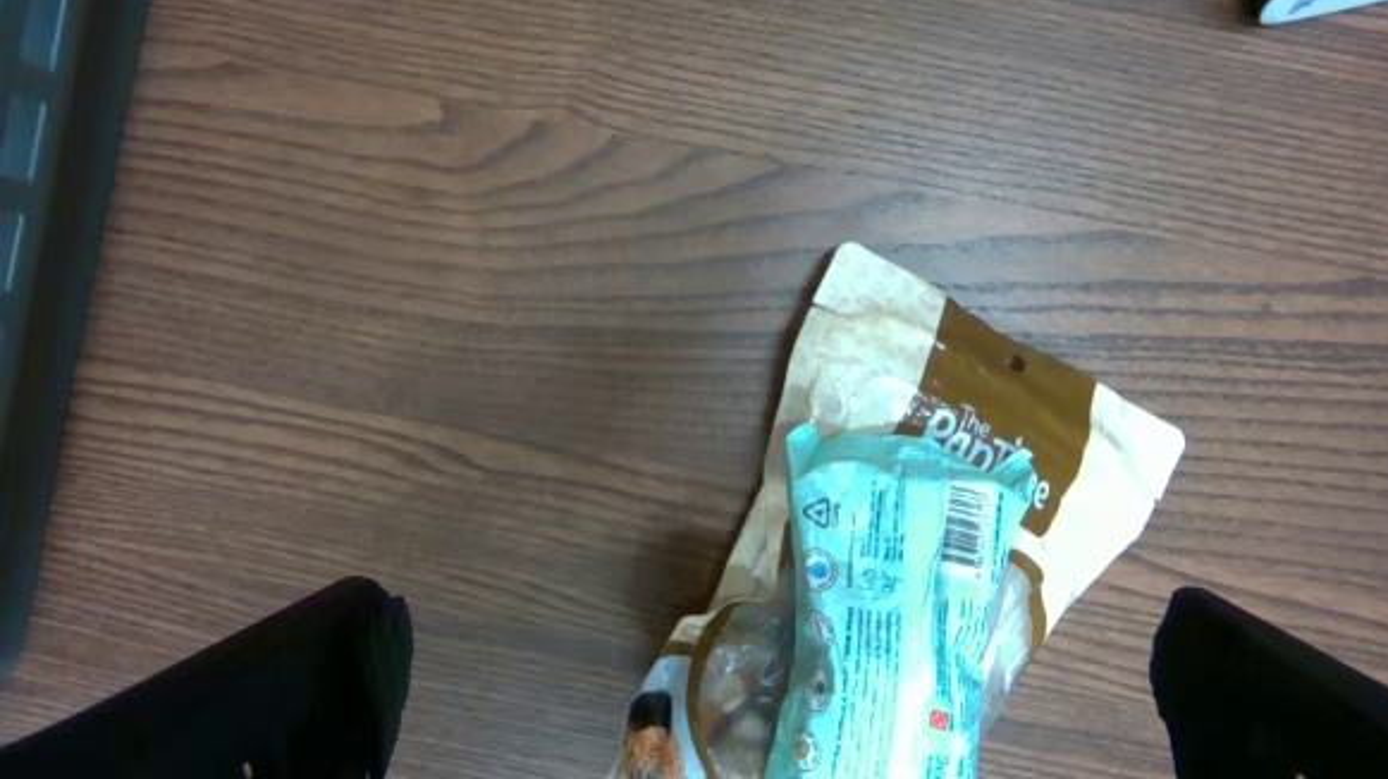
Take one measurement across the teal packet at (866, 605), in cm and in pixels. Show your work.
Physical size ≈ 6.2 cm
Edge pixels: (796, 601), (994, 613)
Size in pixels = √((994 − 796)² + (613 − 601)²) = 198 px
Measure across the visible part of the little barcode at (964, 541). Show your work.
Physical size ≈ 2.6 cm
Edge pixels: (961, 574), (971, 488)
Size in pixels = √((971 − 961)² + (574 − 488)²) = 87 px
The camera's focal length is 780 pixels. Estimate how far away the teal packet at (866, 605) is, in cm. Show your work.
Distance = focal length × physical size ÷ size in pixels = 780 × 6.2 ÷ 198 = 24.4 cm
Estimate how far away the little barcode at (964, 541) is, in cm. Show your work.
Distance = focal length × physical size ÷ size in pixels = 780 × 2.6 ÷ 87 = 23.3 cm
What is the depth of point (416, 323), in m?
0.297
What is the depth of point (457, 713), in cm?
29.8
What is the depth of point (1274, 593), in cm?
29.7
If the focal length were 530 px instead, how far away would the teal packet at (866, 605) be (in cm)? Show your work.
Distance = focal length × physical size ÷ size in pixels = 530 × 6.2 ÷ 198 = 16.6 cm
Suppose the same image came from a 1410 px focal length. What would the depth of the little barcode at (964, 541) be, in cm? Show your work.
Distance = focal length × physical size ÷ size in pixels = 1410 × 2.6 ÷ 87 = 42.1 cm
